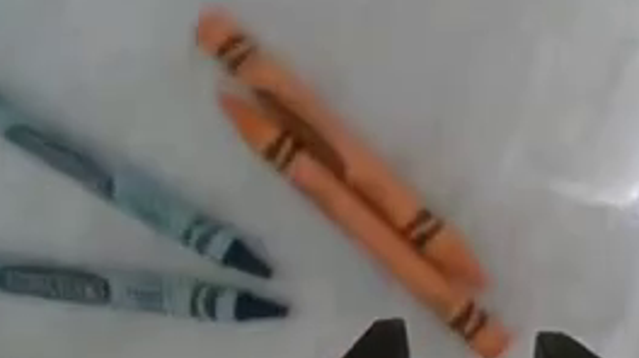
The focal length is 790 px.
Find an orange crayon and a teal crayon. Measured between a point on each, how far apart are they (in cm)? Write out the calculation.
Orange crayon: at (250, 61), depth ≈ 18.4 cm
Teal crayon: at (119, 182), depth ≈ 18.9 cm
Offset across the image ≈ 4.3 cm
Depth offset = 18.9 - 18.4 = 0.5 cm
Total distance = √(offset across the image² + depth offset²) = √(4.3² + 0.5²) = 4.3 cm
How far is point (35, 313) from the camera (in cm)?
19.2
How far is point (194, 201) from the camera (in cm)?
19.1
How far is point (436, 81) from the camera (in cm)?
18.8
